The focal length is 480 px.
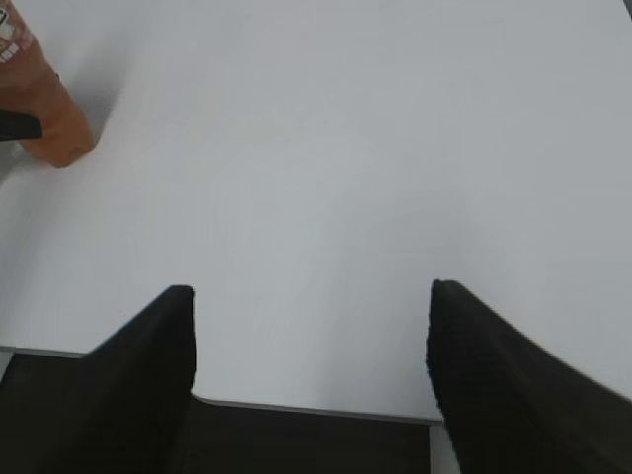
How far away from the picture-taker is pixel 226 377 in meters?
0.34

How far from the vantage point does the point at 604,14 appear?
53.0 cm

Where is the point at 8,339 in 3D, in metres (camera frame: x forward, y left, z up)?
(0.360, 0.228, -0.089)

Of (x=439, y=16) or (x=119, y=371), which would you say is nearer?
(x=119, y=371)

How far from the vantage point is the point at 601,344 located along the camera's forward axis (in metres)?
0.34

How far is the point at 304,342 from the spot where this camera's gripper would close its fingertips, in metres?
0.24

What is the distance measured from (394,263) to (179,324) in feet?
0.95

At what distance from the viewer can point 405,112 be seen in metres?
0.47

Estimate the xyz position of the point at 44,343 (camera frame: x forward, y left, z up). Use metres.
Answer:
(0.357, 0.200, -0.091)

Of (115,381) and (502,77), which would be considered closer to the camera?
(115,381)

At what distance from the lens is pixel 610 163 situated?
0.42 metres

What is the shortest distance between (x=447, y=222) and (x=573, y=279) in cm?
10.0

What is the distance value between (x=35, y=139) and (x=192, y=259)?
158mm

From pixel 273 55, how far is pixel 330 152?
0.15 m

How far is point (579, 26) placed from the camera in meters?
0.52

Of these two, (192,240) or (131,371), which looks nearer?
(131,371)

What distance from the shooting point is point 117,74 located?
1.674 feet

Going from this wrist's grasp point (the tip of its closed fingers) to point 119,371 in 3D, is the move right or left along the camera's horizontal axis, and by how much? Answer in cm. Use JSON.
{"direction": "left", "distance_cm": 3.1}

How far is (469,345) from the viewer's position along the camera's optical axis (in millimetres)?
94

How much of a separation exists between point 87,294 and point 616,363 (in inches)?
15.22

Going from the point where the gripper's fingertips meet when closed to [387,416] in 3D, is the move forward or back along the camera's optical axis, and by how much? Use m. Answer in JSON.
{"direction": "forward", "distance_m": 0.204}

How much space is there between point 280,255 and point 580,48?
1.244ft

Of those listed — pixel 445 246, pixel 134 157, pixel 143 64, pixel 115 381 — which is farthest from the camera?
pixel 143 64

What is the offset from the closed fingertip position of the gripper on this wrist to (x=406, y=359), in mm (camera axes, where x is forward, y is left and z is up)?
(220, -63, -74)

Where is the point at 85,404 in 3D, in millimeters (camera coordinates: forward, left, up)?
(71, 34, -27)

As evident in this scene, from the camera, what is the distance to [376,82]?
1.605ft

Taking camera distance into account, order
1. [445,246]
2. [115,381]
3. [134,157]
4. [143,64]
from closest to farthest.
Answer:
[115,381] → [445,246] → [134,157] → [143,64]
